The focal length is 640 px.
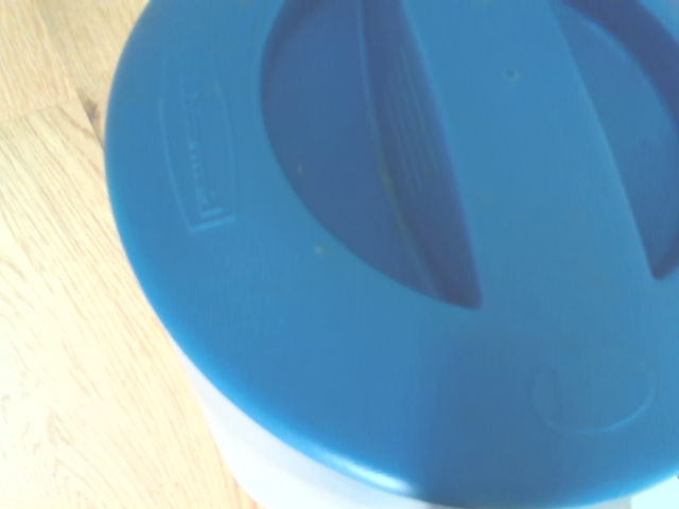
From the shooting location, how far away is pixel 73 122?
303mm

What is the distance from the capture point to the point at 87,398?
14.67 inches

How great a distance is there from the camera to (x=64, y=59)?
0.289 meters

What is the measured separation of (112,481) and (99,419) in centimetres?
4.8

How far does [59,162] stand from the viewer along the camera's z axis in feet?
1.022

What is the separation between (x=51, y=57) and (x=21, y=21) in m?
0.018

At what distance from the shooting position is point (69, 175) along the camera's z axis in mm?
316

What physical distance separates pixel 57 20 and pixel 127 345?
17.5cm

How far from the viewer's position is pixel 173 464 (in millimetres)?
411

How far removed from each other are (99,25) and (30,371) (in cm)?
19.1

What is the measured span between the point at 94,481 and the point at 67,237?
0.537 ft

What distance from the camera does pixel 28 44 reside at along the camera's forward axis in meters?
0.281

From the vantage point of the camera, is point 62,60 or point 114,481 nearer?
point 62,60

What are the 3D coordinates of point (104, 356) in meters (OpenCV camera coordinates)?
(-0.133, 0.057, 0.366)

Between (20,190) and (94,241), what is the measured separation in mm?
42

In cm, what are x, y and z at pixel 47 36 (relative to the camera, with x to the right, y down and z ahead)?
(-12.7, -9.6, 28.2)

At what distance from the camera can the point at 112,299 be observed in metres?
0.352

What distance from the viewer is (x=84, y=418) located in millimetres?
379

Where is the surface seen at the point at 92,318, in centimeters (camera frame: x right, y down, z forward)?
(-13.5, 3.4, 35.5)
